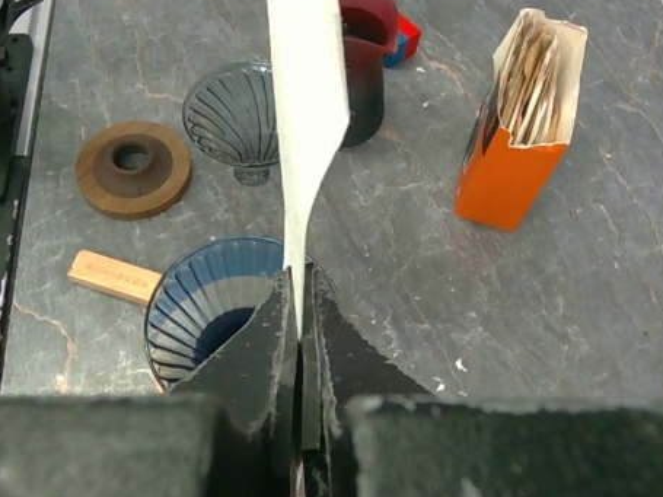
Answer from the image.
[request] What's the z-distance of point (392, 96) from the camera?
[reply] 25.0 inches
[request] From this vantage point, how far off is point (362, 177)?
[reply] 23.0 inches
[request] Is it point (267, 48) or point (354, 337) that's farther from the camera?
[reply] Point (267, 48)
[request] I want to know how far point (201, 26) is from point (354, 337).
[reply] 24.6 inches
